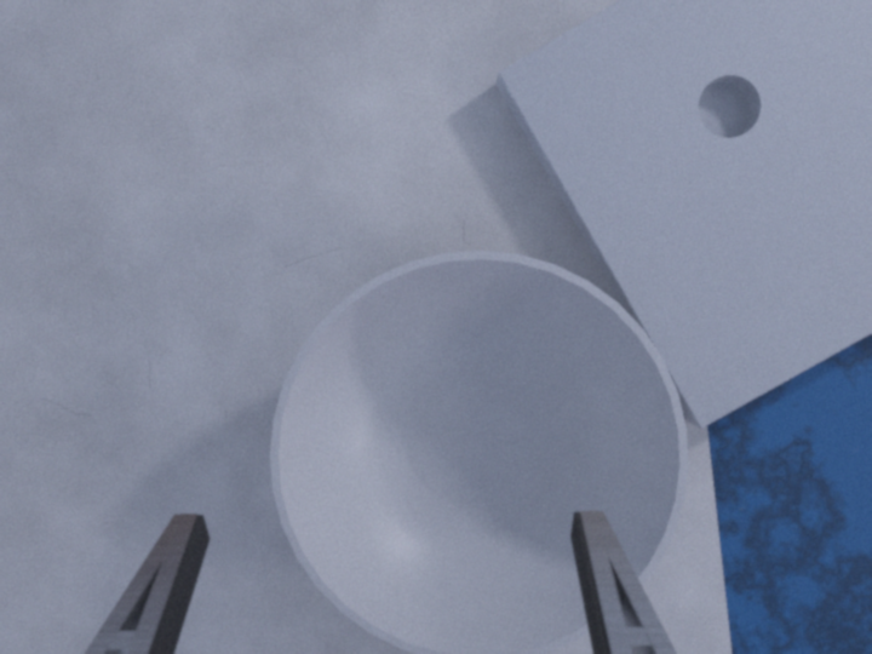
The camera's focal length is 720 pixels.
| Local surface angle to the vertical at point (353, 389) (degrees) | 46 |
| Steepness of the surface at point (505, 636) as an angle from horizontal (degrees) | 73 |
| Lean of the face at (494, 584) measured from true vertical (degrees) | 41 |
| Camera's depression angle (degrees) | 87 |
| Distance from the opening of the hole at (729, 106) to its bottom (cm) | 1 |
